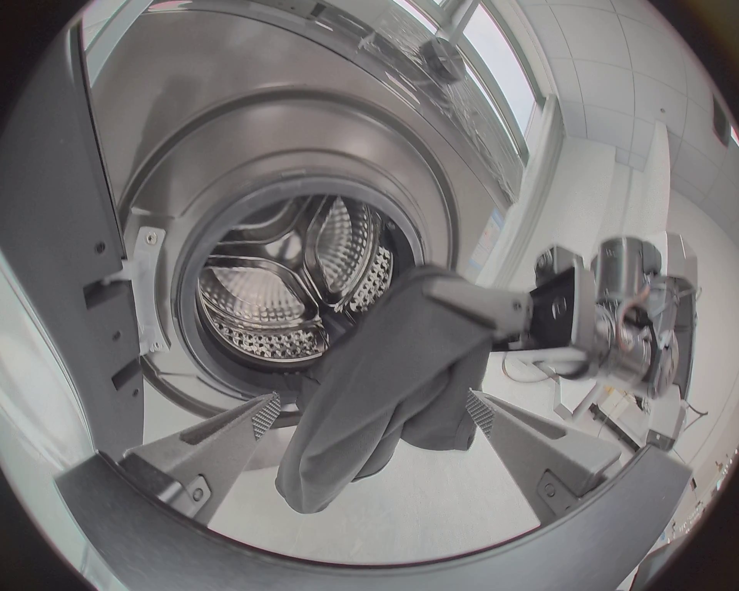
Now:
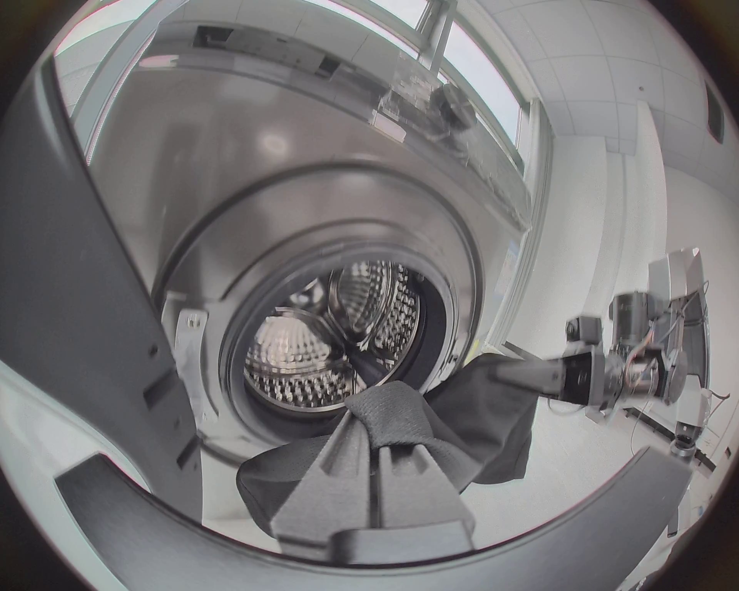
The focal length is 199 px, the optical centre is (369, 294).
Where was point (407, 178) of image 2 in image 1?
[383, 117]
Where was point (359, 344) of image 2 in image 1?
[334, 306]
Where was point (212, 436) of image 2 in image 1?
[165, 372]
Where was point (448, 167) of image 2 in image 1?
[430, 115]
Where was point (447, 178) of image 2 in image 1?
[427, 125]
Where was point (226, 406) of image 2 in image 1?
[177, 337]
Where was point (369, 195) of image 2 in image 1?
[341, 127]
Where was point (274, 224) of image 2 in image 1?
[242, 144]
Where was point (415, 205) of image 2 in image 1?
[391, 146]
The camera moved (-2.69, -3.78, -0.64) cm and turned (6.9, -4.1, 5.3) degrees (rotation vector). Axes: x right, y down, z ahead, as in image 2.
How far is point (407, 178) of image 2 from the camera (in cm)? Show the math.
In image 1: (383, 117)
Lens distortion: too large to triangulate
Estimated depth ≈ 17.7 cm
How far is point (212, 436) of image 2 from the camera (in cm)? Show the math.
In image 1: (165, 372)
Lens distortion: too large to triangulate
Estimated depth ≈ 16.6 cm
